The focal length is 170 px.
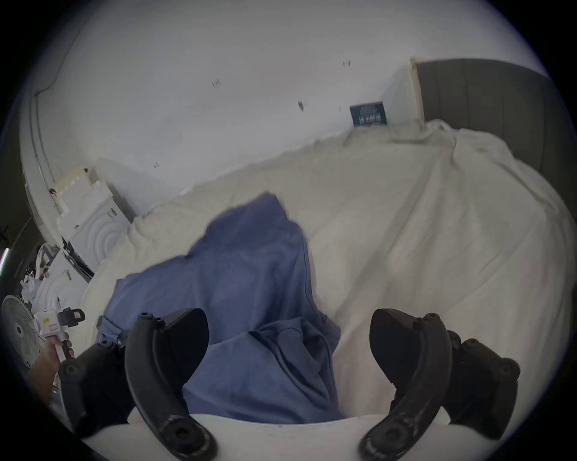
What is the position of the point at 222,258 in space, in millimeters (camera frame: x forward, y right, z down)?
(262, -107, 45)

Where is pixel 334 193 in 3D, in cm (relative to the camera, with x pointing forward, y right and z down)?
(29.6, 8.2, -6.6)

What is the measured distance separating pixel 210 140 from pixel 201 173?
0.211 m

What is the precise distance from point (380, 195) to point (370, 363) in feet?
0.766

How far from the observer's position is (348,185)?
0.296 meters

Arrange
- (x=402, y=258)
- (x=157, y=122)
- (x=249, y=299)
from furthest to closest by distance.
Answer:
(x=157, y=122) → (x=249, y=299) → (x=402, y=258)

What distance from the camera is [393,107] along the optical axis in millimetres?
584

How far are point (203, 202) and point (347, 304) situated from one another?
1.782 feet

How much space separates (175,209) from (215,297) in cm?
61.7

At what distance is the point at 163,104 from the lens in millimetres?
606

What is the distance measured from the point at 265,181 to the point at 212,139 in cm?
58.7

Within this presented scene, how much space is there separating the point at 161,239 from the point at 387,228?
59.8cm

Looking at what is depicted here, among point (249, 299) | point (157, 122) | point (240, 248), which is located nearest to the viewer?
point (249, 299)

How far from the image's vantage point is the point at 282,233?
0.841 ft

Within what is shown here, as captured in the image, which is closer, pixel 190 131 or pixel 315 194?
pixel 315 194

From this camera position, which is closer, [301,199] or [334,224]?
[334,224]

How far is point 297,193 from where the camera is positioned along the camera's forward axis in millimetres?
341

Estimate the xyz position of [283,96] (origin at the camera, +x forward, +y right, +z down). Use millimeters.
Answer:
(624, -24, -614)

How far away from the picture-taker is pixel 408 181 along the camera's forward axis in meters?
0.244

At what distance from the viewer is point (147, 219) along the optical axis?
2.510 ft

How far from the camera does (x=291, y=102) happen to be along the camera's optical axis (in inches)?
25.28

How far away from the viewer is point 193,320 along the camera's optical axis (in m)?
0.076

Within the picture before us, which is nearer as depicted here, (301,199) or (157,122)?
(301,199)
